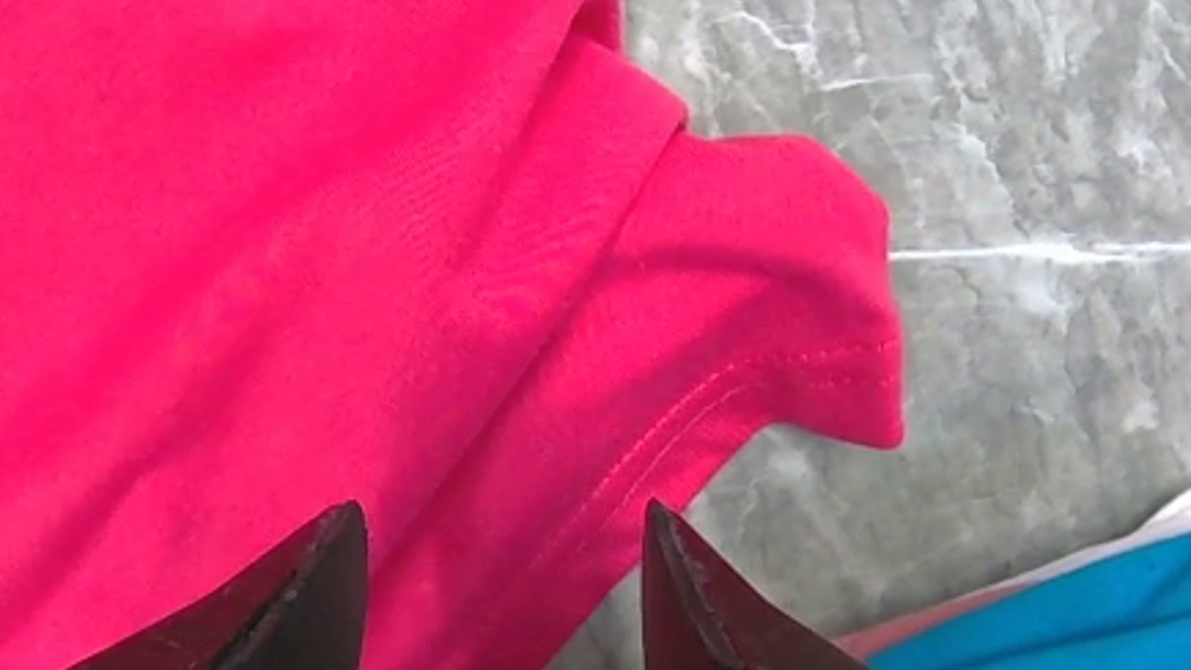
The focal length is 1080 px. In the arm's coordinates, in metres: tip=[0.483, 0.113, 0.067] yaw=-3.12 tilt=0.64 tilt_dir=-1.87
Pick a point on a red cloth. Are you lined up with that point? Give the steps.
Red cloth: pixel (166, 166)
Going straight down, the gripper lands at: (466, 464)
Error right in the image ~ -0.045 m
Error up in the image ~ 0.048 m
Image right, in the arm's axes = (cos(yaw), sin(yaw)) = (cos(-3.12), sin(-3.12)) = (-1.000, -0.022)
Image up, in the arm's axes = (-sin(yaw), cos(yaw)) = (0.022, -1.000)
Move = error right * image right + error up * image up = -0.045 * (-1.000, -0.022) + 0.048 * (0.022, -1.000) = (0.046, -0.047) m
Goal = tip + move = (0.483, 0.113) + (0.046, -0.047) = (0.529, 0.066) m
Length of the move = sqrt(0.046**2 + (-0.047)**2) = 0.066 m
Lined up (within 0.02 m)? 0.066 >= 0.02, so no
